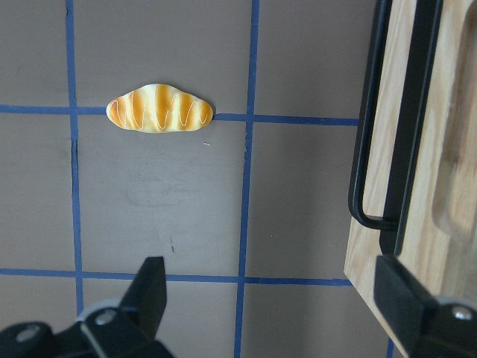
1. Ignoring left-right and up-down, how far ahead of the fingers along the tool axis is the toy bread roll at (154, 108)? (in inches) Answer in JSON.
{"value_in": 9.9}
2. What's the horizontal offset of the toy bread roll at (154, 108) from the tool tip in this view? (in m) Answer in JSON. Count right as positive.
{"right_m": -0.119}
